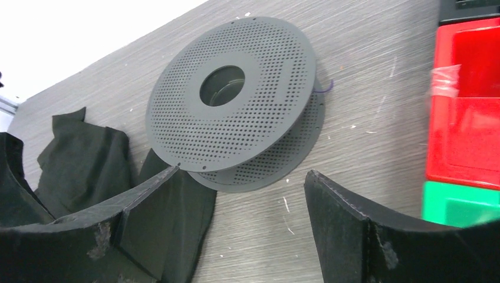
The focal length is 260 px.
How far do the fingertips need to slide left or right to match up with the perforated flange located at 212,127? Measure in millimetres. left: 30
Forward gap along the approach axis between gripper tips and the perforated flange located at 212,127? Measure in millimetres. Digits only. 91
